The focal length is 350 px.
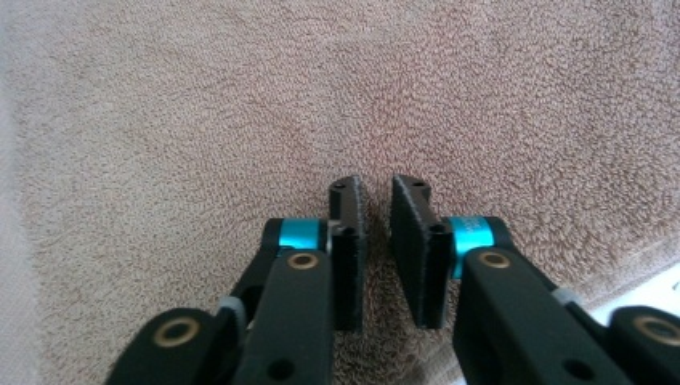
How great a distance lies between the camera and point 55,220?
0.449 ft

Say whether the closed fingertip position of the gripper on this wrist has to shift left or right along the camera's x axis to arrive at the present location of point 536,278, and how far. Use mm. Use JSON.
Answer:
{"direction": "right", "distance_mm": 29}

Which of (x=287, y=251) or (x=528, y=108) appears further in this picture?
(x=528, y=108)

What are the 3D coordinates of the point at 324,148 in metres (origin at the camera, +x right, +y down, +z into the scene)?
(-0.005, -0.018, 0.138)

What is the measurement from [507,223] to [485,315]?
0.195 feet

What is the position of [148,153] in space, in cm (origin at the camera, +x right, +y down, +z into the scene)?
(-8.3, -1.7, 15.1)

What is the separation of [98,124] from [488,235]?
0.569 ft

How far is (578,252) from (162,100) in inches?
6.97

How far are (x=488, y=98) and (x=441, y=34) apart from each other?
4.2 cm

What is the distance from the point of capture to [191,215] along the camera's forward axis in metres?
0.130

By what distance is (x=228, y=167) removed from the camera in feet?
0.459

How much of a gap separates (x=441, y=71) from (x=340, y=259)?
11.1 cm

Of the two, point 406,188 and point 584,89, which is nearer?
point 406,188

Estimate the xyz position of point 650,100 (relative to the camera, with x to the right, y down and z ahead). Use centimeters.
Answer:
(11.8, -3.5, 13.1)

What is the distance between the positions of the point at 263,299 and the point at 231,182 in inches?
3.26

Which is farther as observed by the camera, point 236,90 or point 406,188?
point 236,90

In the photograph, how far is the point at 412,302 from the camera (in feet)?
0.284

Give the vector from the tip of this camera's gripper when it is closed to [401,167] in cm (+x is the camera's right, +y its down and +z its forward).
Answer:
(1.4, -1.8, 1.7)

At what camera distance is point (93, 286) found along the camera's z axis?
0.390 feet

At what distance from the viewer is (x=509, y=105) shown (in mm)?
141

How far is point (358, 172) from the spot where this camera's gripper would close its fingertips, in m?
0.025

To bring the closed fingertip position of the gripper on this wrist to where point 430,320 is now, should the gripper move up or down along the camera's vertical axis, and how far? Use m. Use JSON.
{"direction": "down", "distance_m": 0.022}

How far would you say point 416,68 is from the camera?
157 mm

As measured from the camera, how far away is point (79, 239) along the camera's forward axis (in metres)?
0.131

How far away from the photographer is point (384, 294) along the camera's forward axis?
106mm

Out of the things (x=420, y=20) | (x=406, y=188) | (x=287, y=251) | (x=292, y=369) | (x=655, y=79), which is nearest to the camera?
(x=292, y=369)

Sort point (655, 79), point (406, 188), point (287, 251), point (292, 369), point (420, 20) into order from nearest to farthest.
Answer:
point (292, 369) → point (287, 251) → point (406, 188) → point (655, 79) → point (420, 20)
